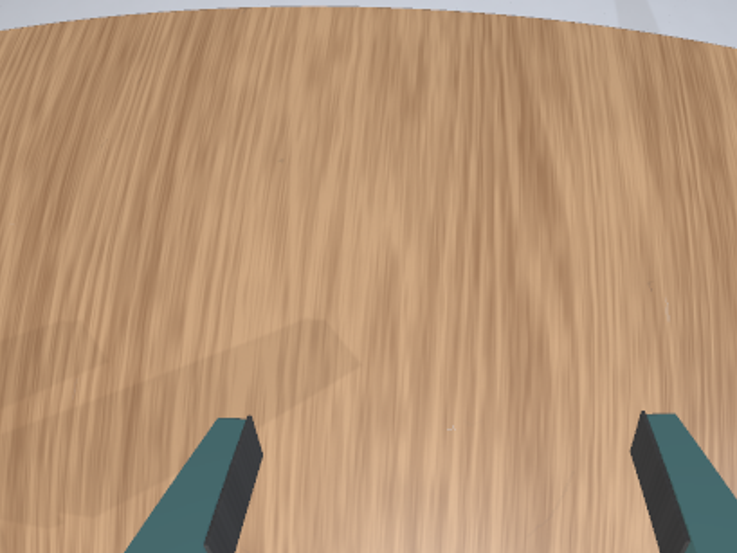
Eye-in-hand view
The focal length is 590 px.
Query: Which sits further from the lens, pixel (703, 29) or pixel (332, 283)?
Result: Pixel (703, 29).
Query: Guess how far pixel (263, 159) is from the lens.
Result: About 20.0 centimetres.
Query: How far away does pixel (208, 137) sit from the point where this was shot?
Result: About 20.4 centimetres.
